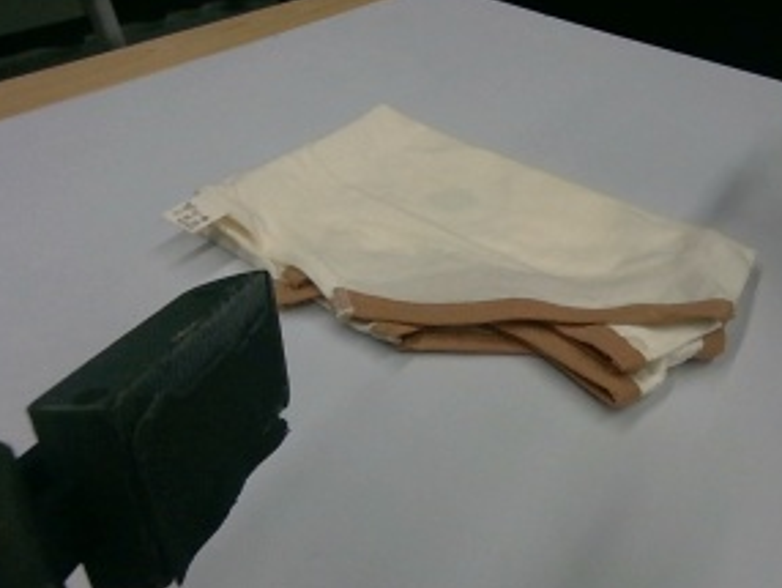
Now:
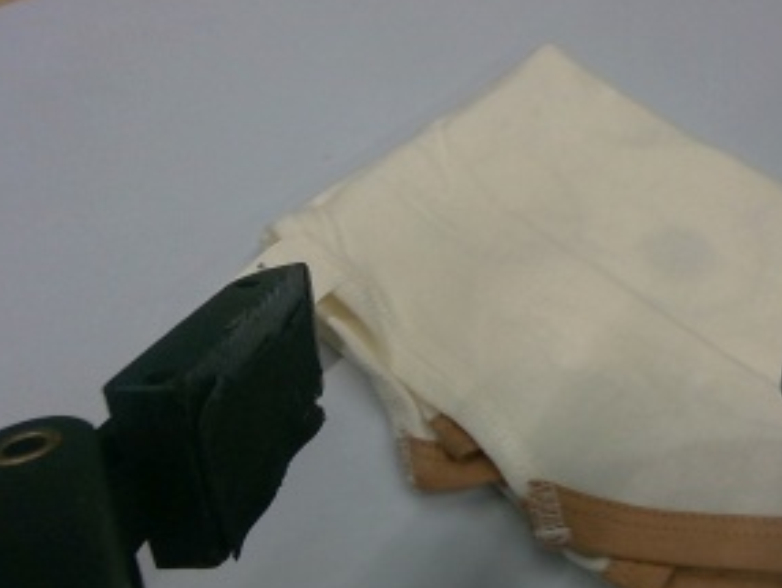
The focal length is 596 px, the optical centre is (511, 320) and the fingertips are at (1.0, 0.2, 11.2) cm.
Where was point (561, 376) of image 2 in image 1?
[365, 252]
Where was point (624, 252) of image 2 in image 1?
[417, 200]
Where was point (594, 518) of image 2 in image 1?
[370, 304]
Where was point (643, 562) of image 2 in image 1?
[396, 322]
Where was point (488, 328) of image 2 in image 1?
[326, 236]
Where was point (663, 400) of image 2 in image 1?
[424, 259]
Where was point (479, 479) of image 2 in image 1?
[308, 295]
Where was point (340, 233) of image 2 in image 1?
[238, 193]
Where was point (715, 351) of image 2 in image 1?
[463, 240]
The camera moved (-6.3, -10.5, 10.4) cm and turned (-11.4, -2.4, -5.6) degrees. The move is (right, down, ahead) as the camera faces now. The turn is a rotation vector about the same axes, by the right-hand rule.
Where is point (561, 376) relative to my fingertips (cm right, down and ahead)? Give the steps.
In image 1: (365, 252)
Lens distortion: small
Without the rotation = (365, 252) rotated by (11.4, 2.4, 5.6) degrees = (399, 115)
Parallax in y = 115 - 376 = -261 px
Pixels from centre = 115 - 320 = -205 px
Depth = (focal length × move down - pixels from centre × move ahead) / parallax = (596 × (-10.5) - (-205) × 10.4) / (-261) = (-6258 - (-2132)) / (-261) = -4126 / (-261) = 15.8 cm
Right of the camera = (x - centre x) × depth / focal length = (561 - 511) × 15.8 / 596 = 1.3 cm
Down from the camera = (y - centre y) × depth / focal length = (376 - 320) × 15.8 / 596 = 1.5 cm
From the fingertips = (right, down, depth) - fingertips = (1.3, 1.5, 15.8) - (1.0, 0.2, 11.2) = (0.3, 1.3, 4.6) cm
Between the fingers? no
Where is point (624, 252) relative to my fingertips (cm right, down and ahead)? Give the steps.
In image 1: (417, 200)
Lens distortion: small
Without the rotation = (417, 200) rotated by (11.4, 2.4, 5.6) degrees = (456, 63)
Parallax in y = 63 - 252 = -189 px
Pixels from centre = 63 - 320 = -257 px
Depth = (focal length × move down - pixels from centre × move ahead) / parallax = (596 × (-10.5) - (-257) × 10.4) / (-189) = (-6258 - (-2672.8)) / (-189) = -3585.2 / (-189) = 19.0 cm
Right of the camera = (x - centre x) × depth / focal length = (624 - 511) × 19.0 / 596 = 3.6 cm
Down from the camera = (y - centre y) × depth / focal length = (252 - 320) × 19.0 / 596 = -2.2 cm
From the fingertips = (right, down, depth) - fingertips = (3.6, -2.2, 19.0) - (1.0, 0.2, 11.2) = (2.6, -2.4, 7.8) cm
Between the fingers? no
